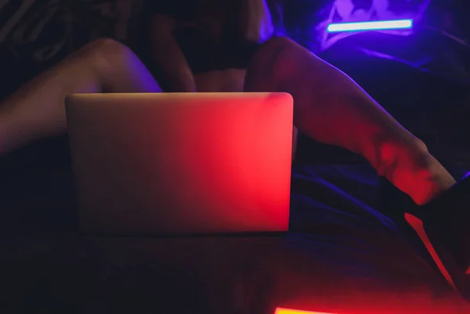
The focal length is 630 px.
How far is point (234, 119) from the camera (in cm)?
91.3
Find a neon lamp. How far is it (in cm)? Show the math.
Position in the image: (370, 26)
Edge pixels: (327, 28), (412, 23)
Apparent size = √((412 − 327)² + (28 − 23)²) = 85 px
Actual size ≈ 21.7 cm
Depth = focal length × actual size / apparent size = 630 × 21.7 / 85 = 160.8 cm
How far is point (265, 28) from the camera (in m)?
1.542
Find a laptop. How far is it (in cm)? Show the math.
Position in the image: (182, 162)
Edge pixels: (72, 160), (290, 163)
Apparent size = √((290 − 72)² + (163 − 160)²) = 218 px
Actual size ≈ 31.8 cm
Depth = focal length × actual size / apparent size = 630 × 31.8 / 218 = 91.9 cm
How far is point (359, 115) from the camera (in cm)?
102.2
